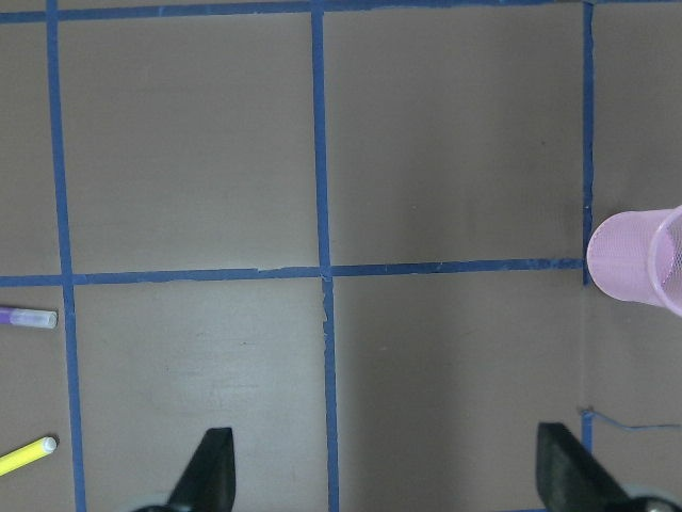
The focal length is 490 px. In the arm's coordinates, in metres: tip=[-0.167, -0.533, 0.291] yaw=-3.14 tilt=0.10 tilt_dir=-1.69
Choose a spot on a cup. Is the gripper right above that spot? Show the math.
Cup: pixel (639, 262)
Spot straight below the gripper: (356, 315)
Offset right in the image ≈ 0.213 m
Offset up in the image ≈ 0.047 m
Image right, in the arm's axes = (cos(yaw), sin(yaw)) = (cos(-3.14), sin(-3.14)) = (-1.000, -0.002)
Image up, in the arm's axes = (-sin(yaw), cos(yaw)) = (0.002, -1.000)
Move = offset right × image right + offset up × image up = 0.213 × (-1.000, -0.002) + 0.047 × (0.002, -1.000) = (-0.213, -0.047) m
Goal = tip + move = (-0.167, -0.533) + (-0.213, -0.047) = (-0.380, -0.580) m
Length of the move = √((-0.213)² + (-0.047)²) = 0.218 m
Lined up (within 0.02 m)? 0.218 ≥ 0.02, so no
